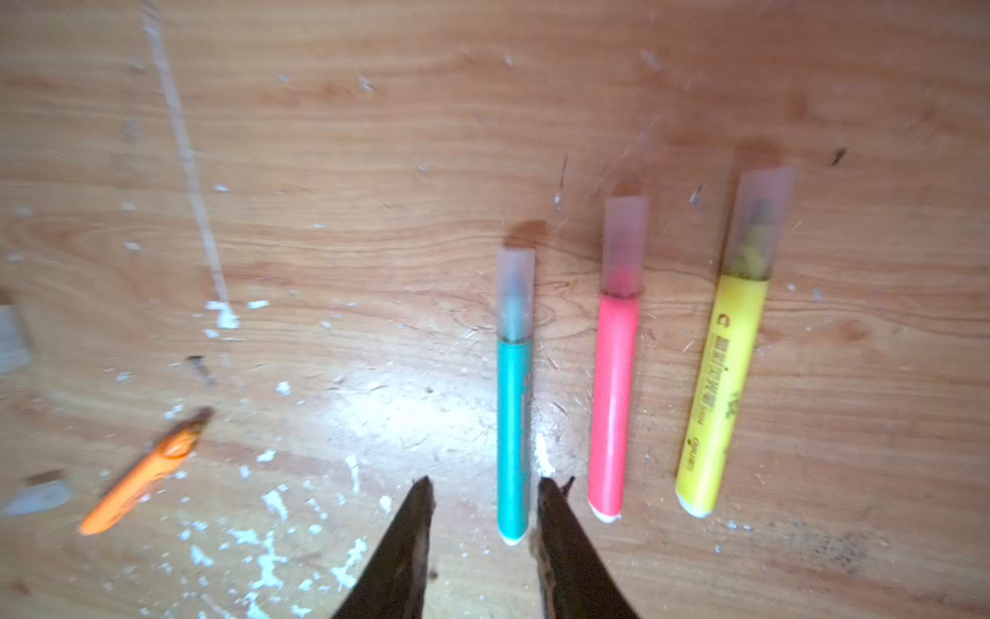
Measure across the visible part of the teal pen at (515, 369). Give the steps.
Real size ~ 13.2 cm
Edges: (515, 248), (515, 544)
Apparent size = 544 - 248 = 296 px
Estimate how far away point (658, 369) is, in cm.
15.0
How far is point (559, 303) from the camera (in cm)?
15.0
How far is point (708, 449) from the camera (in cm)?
14.0
